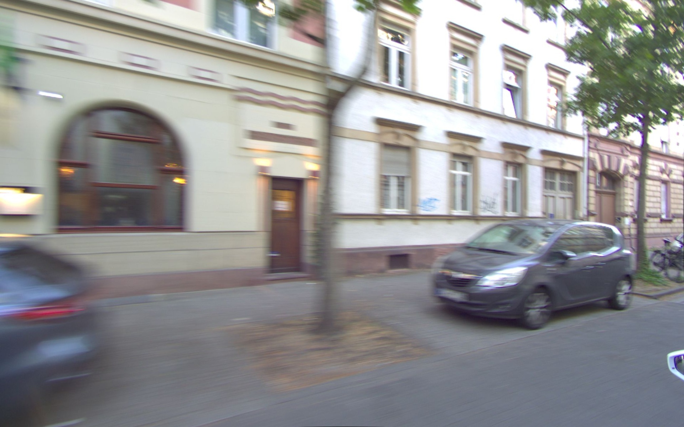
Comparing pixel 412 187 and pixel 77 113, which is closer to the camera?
pixel 77 113

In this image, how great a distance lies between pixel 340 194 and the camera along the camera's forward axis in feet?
29.0

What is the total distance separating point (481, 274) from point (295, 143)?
510cm

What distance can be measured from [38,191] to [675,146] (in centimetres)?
2924

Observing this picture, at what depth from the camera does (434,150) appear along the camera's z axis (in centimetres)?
1058

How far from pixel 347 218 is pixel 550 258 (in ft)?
15.6

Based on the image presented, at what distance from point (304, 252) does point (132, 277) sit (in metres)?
3.54

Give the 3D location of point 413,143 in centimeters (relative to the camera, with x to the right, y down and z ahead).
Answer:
(197, -202, 1009)

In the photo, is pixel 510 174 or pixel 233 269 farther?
pixel 510 174

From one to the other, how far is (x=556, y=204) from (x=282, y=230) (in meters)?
12.0

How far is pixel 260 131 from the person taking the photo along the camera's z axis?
782 centimetres

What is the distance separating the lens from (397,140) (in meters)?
9.86

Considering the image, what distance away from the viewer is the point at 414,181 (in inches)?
400

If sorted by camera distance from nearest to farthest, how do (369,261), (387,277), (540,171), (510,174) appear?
(387,277)
(369,261)
(510,174)
(540,171)

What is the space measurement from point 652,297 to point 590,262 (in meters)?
2.68

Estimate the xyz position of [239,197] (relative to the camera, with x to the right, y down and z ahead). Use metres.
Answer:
(-2.26, -0.38, 7.57)

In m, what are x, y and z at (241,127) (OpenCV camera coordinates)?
(-2.23, -1.84, 7.60)

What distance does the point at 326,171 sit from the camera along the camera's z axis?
4.37m

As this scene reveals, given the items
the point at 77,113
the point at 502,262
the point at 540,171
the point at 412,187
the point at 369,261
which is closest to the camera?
the point at 502,262

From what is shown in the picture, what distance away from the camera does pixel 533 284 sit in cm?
512

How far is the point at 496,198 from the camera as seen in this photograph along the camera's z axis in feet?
39.8

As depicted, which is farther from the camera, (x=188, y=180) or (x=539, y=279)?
(x=188, y=180)

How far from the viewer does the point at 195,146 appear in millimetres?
7082
